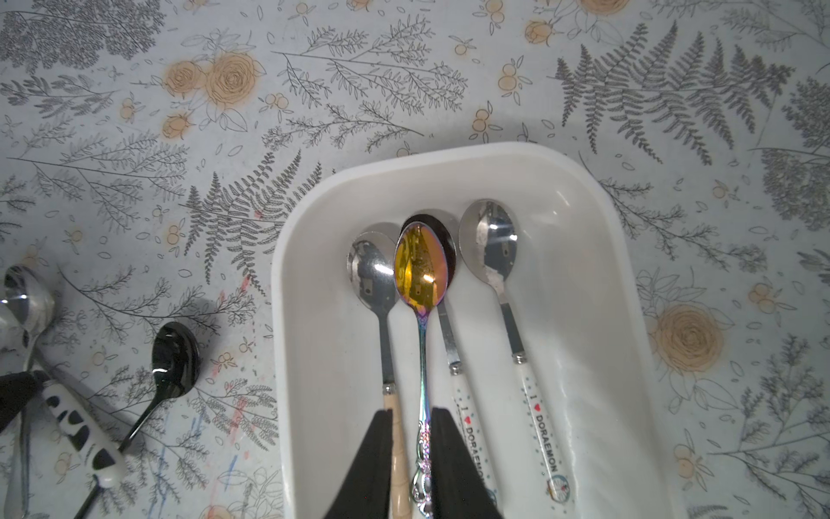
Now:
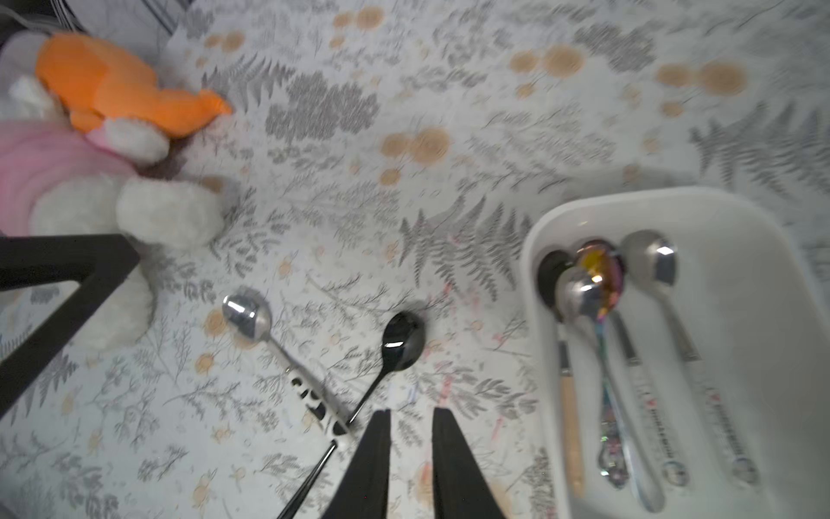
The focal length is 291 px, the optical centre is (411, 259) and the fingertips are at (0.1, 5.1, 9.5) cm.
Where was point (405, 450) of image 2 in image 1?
[186, 494]
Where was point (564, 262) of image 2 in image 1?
[372, 245]
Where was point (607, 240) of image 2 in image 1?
[438, 213]
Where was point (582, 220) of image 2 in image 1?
[391, 189]
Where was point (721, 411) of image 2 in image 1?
[541, 423]
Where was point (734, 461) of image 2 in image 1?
[549, 479]
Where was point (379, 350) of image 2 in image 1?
[153, 372]
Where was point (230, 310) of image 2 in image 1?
out of view
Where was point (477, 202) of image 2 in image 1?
[289, 163]
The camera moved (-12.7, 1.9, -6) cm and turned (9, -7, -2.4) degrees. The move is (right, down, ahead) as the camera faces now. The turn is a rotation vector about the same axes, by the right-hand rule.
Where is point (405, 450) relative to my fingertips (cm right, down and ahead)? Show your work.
In image 1: (186, 494)
Lens distortion: small
With the camera's turn undone = (186, 494) rotated by (-9, 7, 2.4) degrees = (200, 543)
Shift in x = 200 - 405 = -205 px
Pixels from centre = 200 - 411 = -211 px
Depth = (focal length * move right - pixels from centre * move ahead) / shift = (291 * (-12.7) - (-211) * (-6)) / (-205) = (-3695.7 - 1266) / (-205) = -4961.7 / (-205) = 24.2 cm
Right of the camera ~ -0.4 cm
Down from the camera ~ 14.8 cm
From the fingertips = (right, down, depth) - fingertips = (-0.4, 14.8, 24.2) - (0.1, 5.1, 9.5) = (-0.5, 9.7, 14.7) cm
Is that point where the fingertips would close? no
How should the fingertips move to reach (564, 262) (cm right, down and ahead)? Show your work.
In image 1: (372, 245)
Lens distortion: small
With the camera's turn undone = (372, 245) rotated by (-9, 7, 2.4) degrees = (407, 290)
Shift in x = 407 - 564 = -157 px
Pixels from centre = 407 - 411 = -4 px
Depth = (focal length * move right - pixels from centre * move ahead) / shift = (291 * (-12.7) - (-4) * (-6)) / (-157) = (-3695.7 - 24) / (-157) = -3719.7 / (-157) = 23.7 cm
Right of the camera = (x - centre x) * depth / focal length = (564 - 411) * 23.7 / 291 = 12.5 cm
Down from the camera = (y - centre y) * depth / focal length = (262 - 259) * 23.7 / 291 = 0.2 cm
From the fingertips = (right, down, depth) - fingertips = (12.5, 0.2, 23.7) - (0.1, 5.1, 9.5) = (12.4, -4.9, 14.2) cm
Is that point where the fingertips would close? no
